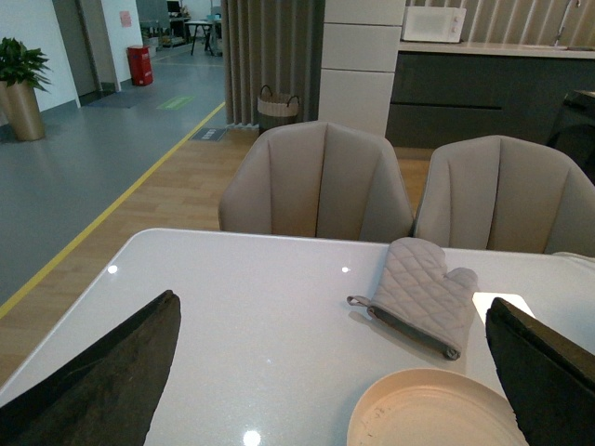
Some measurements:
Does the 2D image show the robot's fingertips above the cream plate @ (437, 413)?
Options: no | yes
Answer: yes
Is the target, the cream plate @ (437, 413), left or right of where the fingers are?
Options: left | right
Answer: right
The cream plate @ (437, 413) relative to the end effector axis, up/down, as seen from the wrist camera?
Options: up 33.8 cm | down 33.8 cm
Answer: down 33.8 cm
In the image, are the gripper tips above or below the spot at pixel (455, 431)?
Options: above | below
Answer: above
